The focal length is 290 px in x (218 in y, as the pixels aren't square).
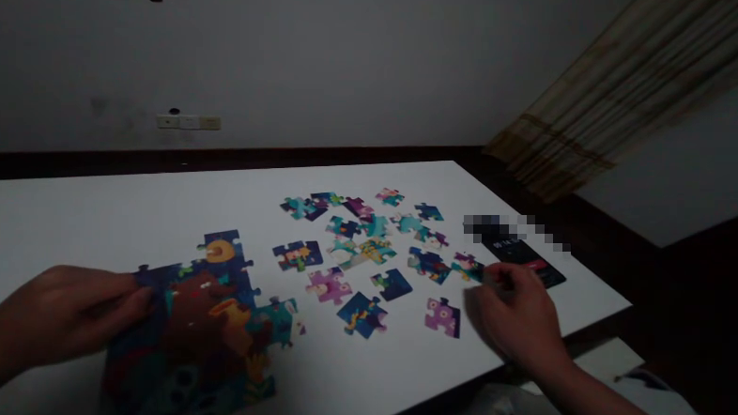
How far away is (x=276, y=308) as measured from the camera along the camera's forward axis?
36.3 centimetres

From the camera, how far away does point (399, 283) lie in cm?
44.0

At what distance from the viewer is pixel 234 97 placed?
4.003 ft

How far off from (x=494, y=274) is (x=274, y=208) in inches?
13.49

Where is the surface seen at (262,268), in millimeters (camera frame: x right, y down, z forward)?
(-140, 100, 391)

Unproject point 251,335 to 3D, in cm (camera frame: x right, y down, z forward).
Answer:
(-12.5, 17.1, 33.5)

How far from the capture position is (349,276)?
42.4cm

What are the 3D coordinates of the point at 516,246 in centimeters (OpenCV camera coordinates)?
(24.9, 8.0, 56.5)

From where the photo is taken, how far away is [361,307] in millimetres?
399

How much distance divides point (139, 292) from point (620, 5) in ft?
7.689

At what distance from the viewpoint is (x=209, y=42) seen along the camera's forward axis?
3.415 feet

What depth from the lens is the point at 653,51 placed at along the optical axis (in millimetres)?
1365

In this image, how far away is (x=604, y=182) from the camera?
1806mm

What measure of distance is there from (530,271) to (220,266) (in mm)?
398

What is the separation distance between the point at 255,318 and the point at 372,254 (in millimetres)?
185

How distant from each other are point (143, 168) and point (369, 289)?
4.172 feet

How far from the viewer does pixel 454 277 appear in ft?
1.570

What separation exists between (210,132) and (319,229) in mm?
1123
